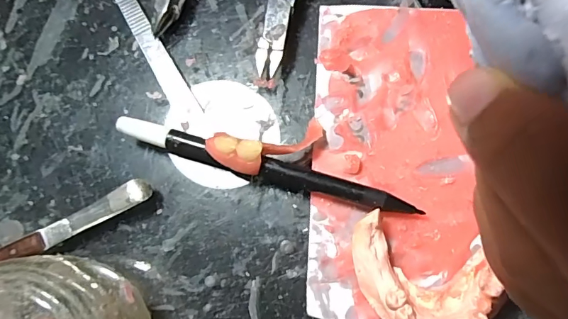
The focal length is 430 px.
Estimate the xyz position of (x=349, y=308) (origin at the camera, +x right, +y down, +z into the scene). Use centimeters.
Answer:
(2.7, 6.1, 17.4)

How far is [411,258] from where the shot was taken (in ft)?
0.579

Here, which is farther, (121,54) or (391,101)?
(121,54)

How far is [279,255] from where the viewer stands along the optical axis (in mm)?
186

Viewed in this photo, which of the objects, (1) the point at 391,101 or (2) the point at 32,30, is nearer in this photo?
(1) the point at 391,101

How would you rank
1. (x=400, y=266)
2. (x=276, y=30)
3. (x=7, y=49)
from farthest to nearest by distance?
1. (x=7, y=49)
2. (x=276, y=30)
3. (x=400, y=266)

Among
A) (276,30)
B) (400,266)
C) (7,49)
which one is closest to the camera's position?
(400,266)

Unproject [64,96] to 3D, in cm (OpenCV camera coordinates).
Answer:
(-10.2, -2.9, 21.5)

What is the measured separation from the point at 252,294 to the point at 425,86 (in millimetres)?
119

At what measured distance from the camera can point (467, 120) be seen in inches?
2.61

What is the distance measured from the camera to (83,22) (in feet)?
0.726

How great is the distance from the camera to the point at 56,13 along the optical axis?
0.735 feet

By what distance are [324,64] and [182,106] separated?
0.068m

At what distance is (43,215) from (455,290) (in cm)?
18.0

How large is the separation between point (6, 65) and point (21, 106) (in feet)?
0.074

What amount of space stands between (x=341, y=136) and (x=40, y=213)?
0.453 feet

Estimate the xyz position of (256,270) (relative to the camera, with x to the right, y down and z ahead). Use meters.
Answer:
(-0.011, 0.048, 0.185)

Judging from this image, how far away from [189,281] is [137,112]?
0.269 ft

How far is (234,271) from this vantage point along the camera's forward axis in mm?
187

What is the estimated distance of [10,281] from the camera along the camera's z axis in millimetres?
151

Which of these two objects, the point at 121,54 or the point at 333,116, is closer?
the point at 333,116

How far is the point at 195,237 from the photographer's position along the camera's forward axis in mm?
194

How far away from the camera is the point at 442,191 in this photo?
0.181 m
